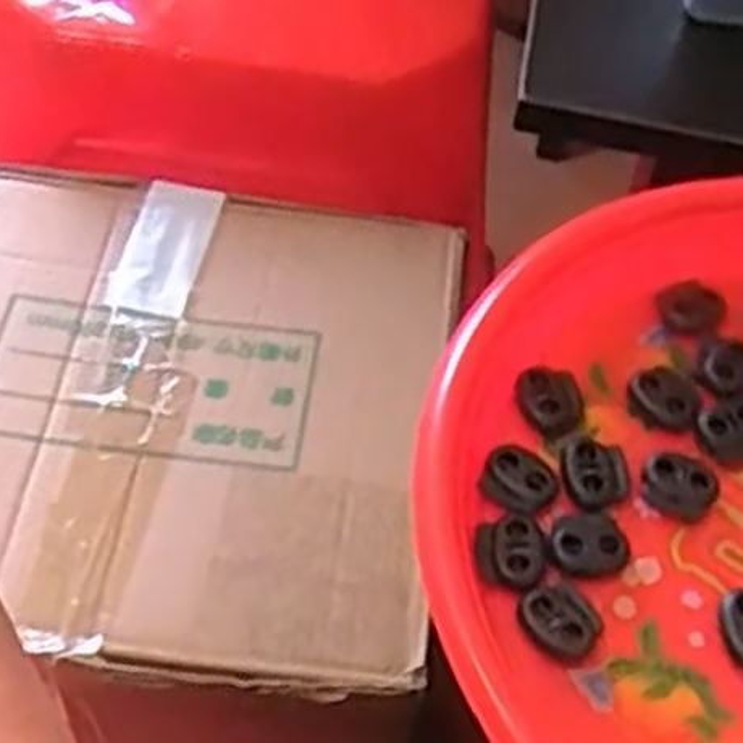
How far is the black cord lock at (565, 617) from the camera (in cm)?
33.0
